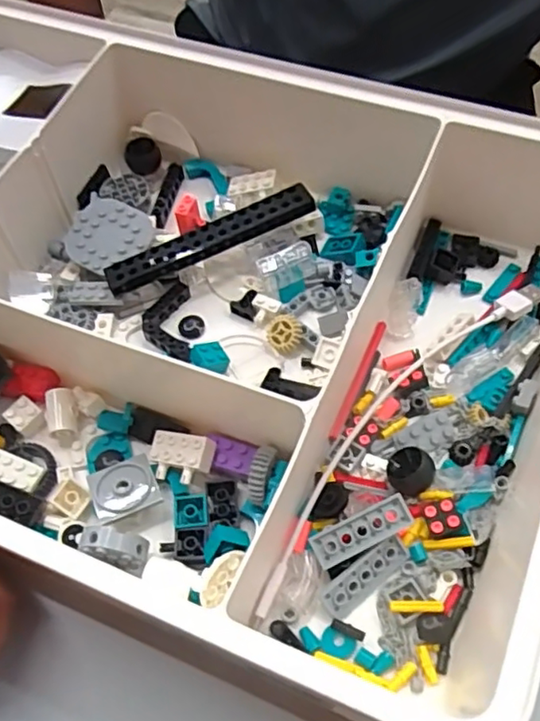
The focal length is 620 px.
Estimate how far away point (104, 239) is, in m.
0.365
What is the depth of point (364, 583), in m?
0.284
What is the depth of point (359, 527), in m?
0.282
